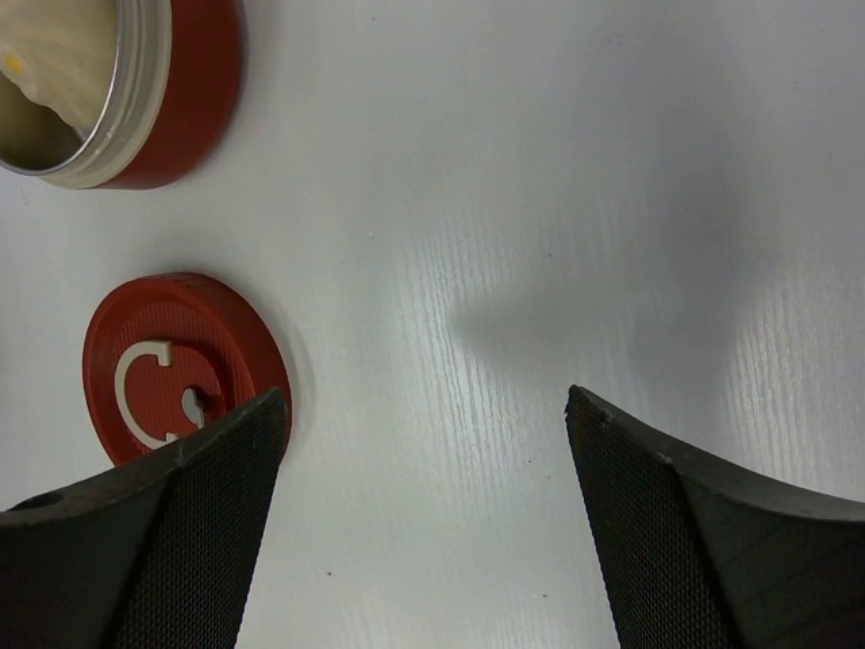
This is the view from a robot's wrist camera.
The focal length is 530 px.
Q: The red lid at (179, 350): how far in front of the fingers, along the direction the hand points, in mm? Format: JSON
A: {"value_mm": 65}
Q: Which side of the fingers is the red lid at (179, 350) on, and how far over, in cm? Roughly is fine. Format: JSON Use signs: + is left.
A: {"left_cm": 11}
